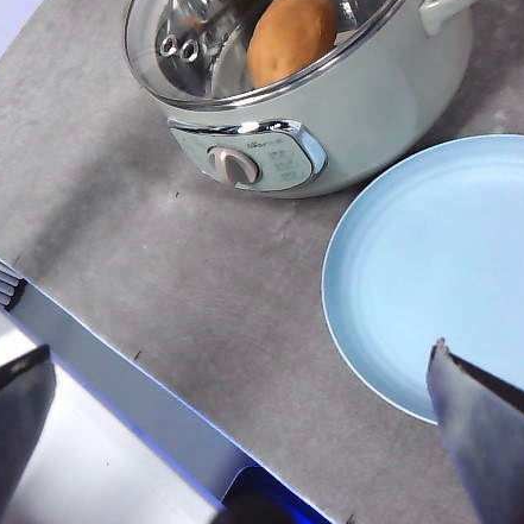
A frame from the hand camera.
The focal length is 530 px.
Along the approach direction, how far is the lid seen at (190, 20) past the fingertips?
15.4 inches
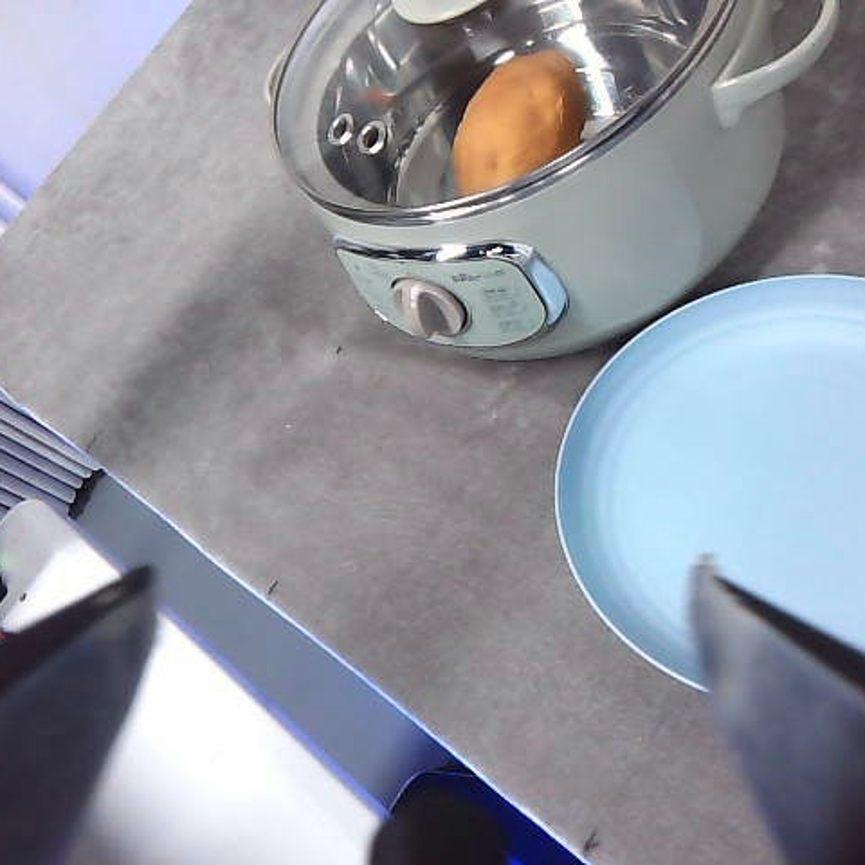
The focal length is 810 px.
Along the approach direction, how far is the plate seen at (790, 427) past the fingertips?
9.2 inches
